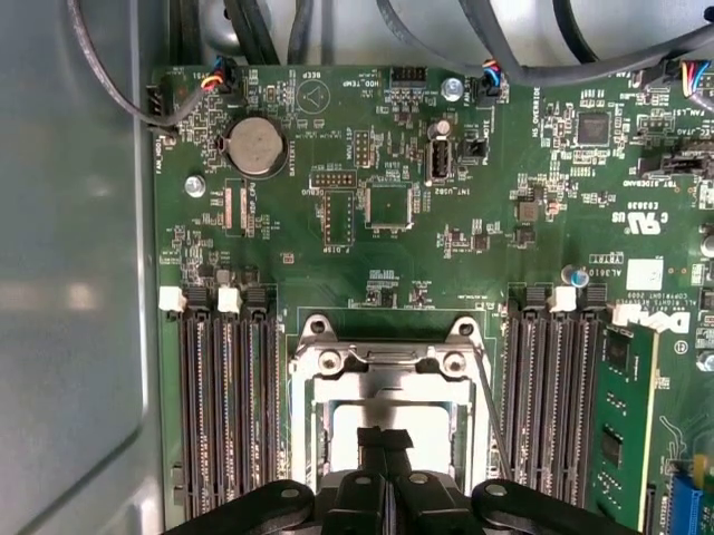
distance from the surface at (523, 416) to the silvery cpu cover at pixel (334, 390) is roughly 7 cm
Of the surface at (21, 208) and the surface at (674, 414), the one nearer the lens is the surface at (21, 208).
The range from the camera to the silvery cpu cover at pixel (334, 390) is 16 cm.
Looking through the camera, the surface at (229, 312) is about 16 cm away.
Comparing the surface at (523, 416) with the surface at (46, 77), the nearer to the camera is the surface at (46, 77).
From the look of it, the surface at (84, 64) is 13 cm from the camera.
From the lens, the surface at (653, 337) is about 13 cm away.
